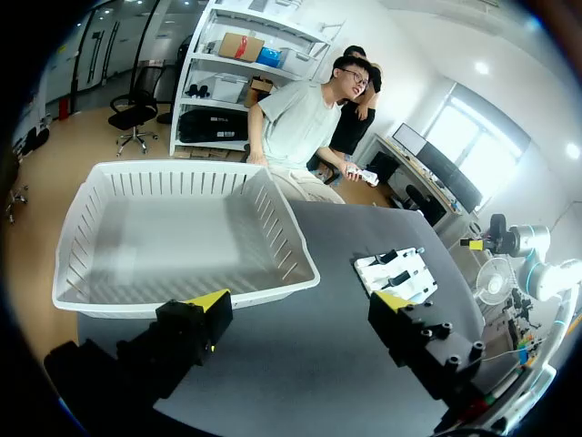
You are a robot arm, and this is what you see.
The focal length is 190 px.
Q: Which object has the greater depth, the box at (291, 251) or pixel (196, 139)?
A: pixel (196, 139)
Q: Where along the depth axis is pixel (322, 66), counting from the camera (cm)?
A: 132 cm
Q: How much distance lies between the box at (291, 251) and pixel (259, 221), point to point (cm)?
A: 11 cm
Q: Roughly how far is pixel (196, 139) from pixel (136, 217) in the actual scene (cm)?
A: 161 cm
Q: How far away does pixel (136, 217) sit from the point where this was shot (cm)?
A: 24 cm
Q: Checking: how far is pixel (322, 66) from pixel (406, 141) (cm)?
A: 189 cm
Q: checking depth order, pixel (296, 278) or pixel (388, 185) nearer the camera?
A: pixel (296, 278)
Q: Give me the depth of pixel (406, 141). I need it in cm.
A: 248 cm
